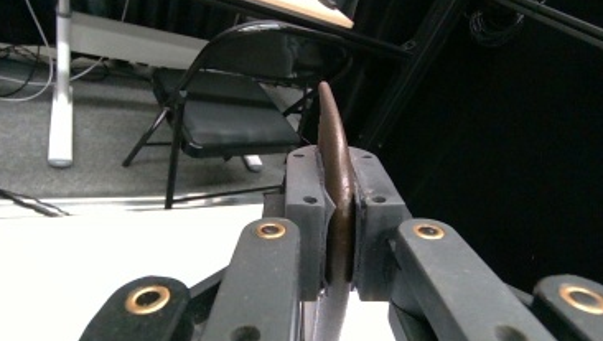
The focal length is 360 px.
[INFO] Distance (the spot at pixel <475, 9>, the utensil at <335, 157>) (metres): 1.30
[INFO] greater camera distance (the spot at pixel <134, 267>, the utensil at <335, 157>): spot at pixel <134, 267>
[INFO] depth excess of the spot at pixel <70, 98> over the spot at pixel <514, 236> (metres): 0.39
[INFO] the spot at pixel <475, 9>/the spot at pixel <101, 121> closer to camera: spot at pixel <475, 9>
[INFO] distance from camera to the spot at pixel <391, 149> (metres): 1.46
[INFO] viewer distance to the spot at pixel <168, 63> (metres): 1.53
[INFO] spatial distance the spot at pixel <134, 267> to the spot at pixel <101, 121> (metres): 1.37
